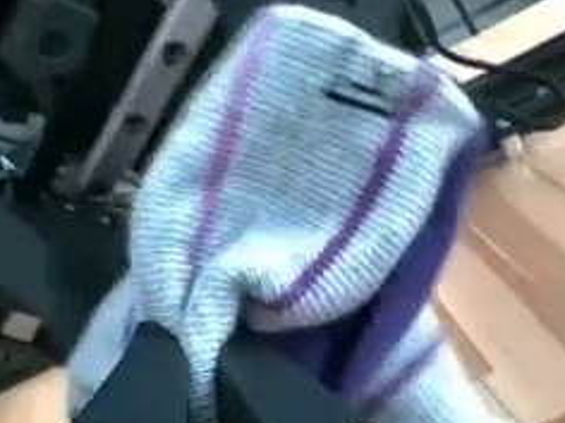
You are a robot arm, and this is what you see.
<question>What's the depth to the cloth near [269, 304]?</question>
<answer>10 centimeters</answer>
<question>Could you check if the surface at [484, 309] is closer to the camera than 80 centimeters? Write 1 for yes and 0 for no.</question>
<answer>1</answer>
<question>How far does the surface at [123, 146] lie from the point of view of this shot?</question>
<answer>19 centimeters</answer>
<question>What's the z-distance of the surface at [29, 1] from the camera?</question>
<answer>18 centimeters</answer>
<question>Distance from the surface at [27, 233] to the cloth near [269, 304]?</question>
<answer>10 centimeters</answer>
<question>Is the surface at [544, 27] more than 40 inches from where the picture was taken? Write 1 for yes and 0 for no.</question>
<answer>0</answer>
